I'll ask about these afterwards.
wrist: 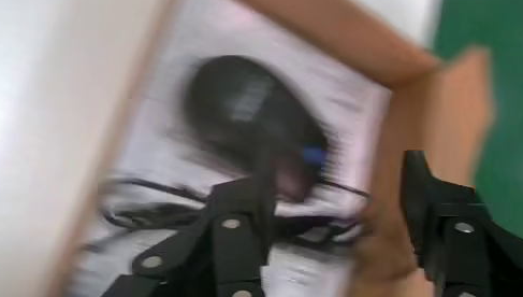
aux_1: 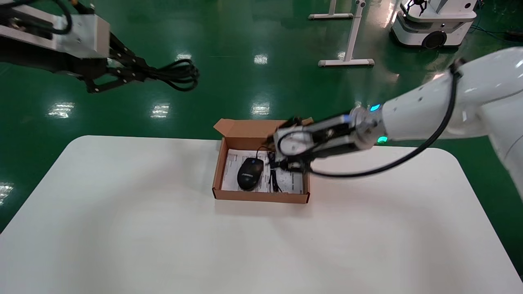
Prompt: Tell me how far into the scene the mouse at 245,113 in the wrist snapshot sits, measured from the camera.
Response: 298 millimeters

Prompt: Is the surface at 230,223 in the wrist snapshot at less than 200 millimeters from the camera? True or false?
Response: true

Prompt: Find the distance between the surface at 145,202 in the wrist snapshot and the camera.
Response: 276 millimeters

